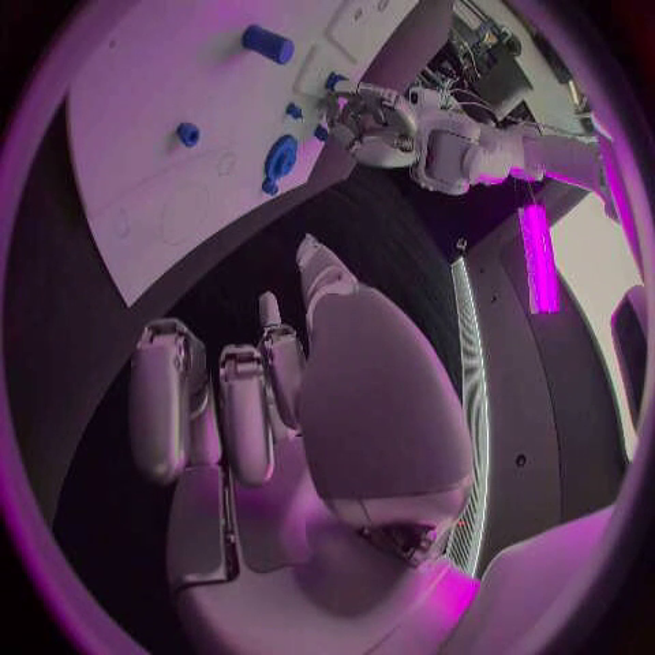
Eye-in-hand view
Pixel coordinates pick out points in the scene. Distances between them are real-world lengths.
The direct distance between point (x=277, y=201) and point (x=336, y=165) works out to 267mm.
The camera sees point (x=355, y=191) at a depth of 1426mm.
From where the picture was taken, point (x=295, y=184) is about 346mm away.
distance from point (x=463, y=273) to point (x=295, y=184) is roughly 2602mm
